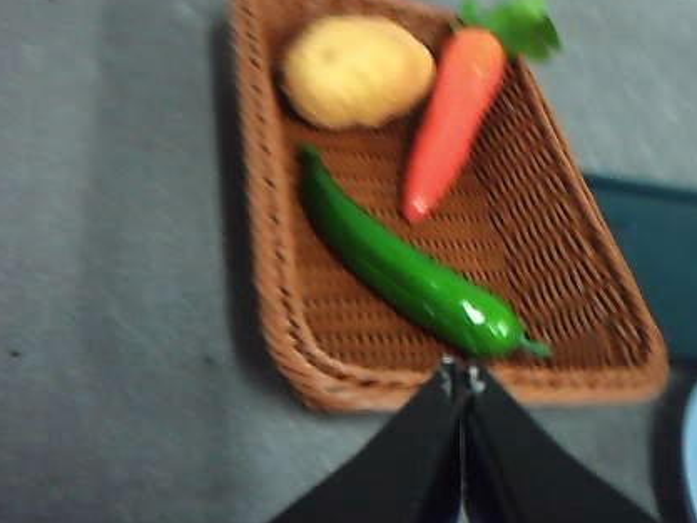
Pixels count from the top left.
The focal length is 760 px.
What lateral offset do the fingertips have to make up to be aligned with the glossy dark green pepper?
Left: 3 centimeters
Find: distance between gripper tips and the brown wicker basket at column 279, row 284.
About 18 centimeters
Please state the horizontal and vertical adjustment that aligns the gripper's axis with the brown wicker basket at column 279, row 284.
Left: 7 centimeters; down: 5 centimeters
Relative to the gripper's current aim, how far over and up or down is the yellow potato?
Left: 6 centimeters; up: 1 centimeter
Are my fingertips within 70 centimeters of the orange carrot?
Yes
